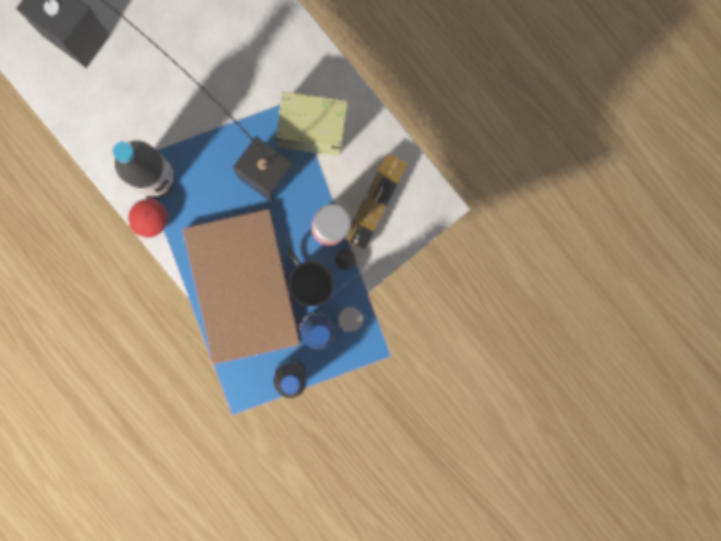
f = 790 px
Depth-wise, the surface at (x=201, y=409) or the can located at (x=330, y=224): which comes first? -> The can located at (x=330, y=224)
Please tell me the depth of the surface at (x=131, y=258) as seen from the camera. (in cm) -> 225 cm
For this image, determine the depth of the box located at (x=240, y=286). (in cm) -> 146 cm
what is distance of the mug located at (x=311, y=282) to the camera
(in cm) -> 150 cm
